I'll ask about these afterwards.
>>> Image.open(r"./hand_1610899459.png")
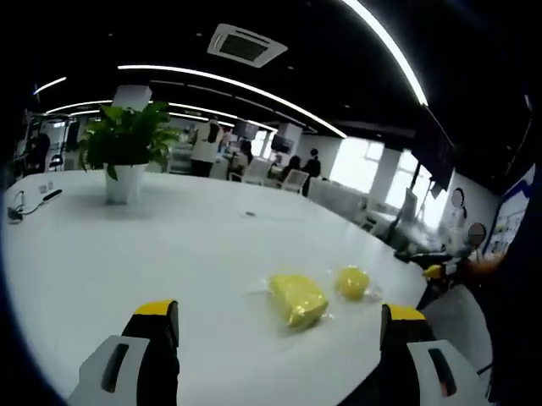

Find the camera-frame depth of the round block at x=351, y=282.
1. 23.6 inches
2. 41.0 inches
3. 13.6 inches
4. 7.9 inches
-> 3. 13.6 inches
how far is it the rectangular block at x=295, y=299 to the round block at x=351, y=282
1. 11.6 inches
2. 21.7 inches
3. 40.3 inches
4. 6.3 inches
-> 4. 6.3 inches
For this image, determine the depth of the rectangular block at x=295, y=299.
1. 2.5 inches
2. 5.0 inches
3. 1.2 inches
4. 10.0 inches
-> 4. 10.0 inches
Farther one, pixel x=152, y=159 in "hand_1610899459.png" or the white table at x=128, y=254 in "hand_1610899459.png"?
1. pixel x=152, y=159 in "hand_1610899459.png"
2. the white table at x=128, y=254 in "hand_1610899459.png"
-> 1. pixel x=152, y=159 in "hand_1610899459.png"
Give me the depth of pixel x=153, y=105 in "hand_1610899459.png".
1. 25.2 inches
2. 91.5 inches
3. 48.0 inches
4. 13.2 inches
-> 4. 13.2 inches
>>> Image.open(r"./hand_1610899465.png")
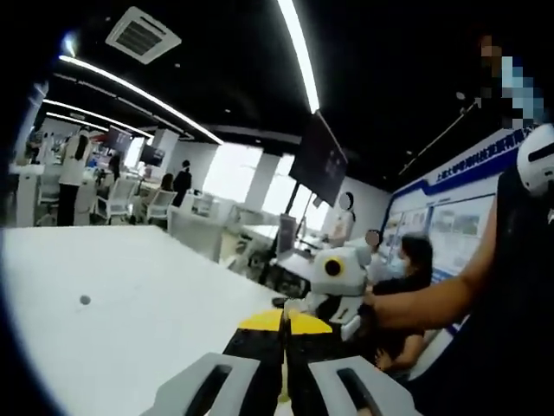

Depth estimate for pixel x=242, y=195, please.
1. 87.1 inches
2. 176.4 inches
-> 2. 176.4 inches
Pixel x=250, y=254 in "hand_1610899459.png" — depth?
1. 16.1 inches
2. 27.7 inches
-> 1. 16.1 inches
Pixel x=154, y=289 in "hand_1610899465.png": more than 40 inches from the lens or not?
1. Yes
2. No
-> 2. No
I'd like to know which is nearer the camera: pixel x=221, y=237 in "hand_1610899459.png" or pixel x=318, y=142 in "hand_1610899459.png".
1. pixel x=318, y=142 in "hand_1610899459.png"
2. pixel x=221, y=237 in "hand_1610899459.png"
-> 2. pixel x=221, y=237 in "hand_1610899459.png"
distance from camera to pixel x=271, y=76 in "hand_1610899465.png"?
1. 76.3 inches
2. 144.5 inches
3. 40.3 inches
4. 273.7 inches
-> 1. 76.3 inches
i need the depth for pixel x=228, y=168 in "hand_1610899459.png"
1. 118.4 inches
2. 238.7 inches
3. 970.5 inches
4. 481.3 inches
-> 1. 118.4 inches
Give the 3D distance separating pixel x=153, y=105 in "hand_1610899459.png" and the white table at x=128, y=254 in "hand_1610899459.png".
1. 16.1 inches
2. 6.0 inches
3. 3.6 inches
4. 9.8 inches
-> 1. 16.1 inches
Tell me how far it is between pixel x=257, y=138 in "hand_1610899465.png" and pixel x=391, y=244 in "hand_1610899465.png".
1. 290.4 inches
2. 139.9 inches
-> 2. 139.9 inches
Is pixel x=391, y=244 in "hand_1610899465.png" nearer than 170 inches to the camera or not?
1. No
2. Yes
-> 2. Yes
